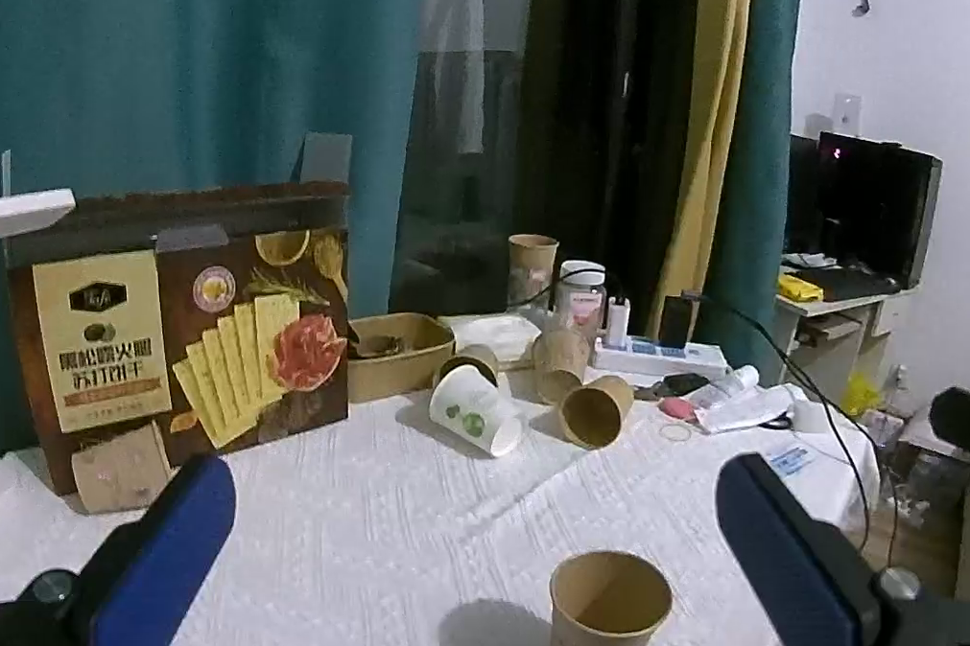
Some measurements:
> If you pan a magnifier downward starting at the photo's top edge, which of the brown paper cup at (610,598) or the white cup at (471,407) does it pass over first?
the white cup
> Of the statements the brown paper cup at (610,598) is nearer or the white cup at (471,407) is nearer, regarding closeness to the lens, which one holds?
the brown paper cup is nearer
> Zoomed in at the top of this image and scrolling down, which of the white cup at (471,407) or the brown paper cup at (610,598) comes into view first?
the white cup
